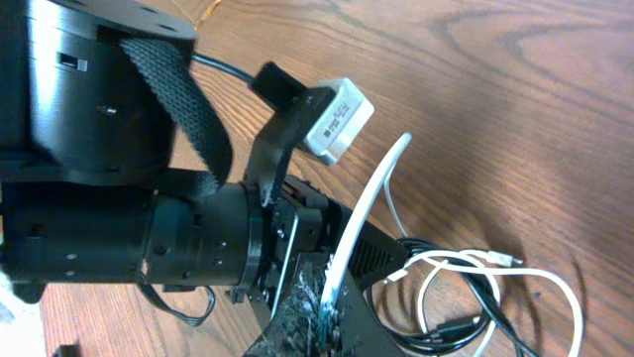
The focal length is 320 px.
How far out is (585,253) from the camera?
0.753 ft

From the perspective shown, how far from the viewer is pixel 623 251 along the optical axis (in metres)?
0.220

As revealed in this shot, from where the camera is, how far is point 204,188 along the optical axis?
155mm

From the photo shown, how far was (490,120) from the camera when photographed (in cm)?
30.3

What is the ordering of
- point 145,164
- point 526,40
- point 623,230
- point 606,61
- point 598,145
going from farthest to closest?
point 526,40 → point 606,61 → point 598,145 → point 623,230 → point 145,164

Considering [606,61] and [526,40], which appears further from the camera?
[526,40]

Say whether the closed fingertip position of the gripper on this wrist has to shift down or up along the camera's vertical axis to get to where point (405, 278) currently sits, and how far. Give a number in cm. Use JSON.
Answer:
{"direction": "down", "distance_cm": 5.4}

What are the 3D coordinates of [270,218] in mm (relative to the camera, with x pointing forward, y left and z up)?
(168, 22, -22)

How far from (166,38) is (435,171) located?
265 mm

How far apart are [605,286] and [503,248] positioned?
0.207ft

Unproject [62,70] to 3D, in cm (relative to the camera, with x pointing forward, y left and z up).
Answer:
(9.6, 7.6, 3.2)

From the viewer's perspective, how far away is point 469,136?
0.307 m

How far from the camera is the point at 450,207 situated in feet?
0.947

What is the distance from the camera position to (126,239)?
5.33 inches

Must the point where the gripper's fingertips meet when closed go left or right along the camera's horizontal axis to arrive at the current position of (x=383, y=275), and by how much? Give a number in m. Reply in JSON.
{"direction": "right", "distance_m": 0.043}

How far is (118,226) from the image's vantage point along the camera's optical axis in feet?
0.440

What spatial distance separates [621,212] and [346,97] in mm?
225

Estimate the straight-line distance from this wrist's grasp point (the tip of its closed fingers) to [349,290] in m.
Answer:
0.021

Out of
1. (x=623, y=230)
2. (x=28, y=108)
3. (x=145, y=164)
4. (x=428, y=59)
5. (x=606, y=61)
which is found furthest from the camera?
(x=428, y=59)

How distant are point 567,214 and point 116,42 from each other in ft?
0.990

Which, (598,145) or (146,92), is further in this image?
(598,145)

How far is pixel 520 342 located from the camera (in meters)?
0.220

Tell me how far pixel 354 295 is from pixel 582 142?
28.4cm

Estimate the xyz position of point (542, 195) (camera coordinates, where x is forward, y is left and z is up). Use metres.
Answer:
(0.257, -0.184, -0.015)

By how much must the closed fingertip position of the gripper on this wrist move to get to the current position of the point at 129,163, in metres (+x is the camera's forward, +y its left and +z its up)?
(0.023, 0.068, 0.040)

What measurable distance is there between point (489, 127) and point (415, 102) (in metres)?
0.082

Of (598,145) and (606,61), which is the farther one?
(606,61)
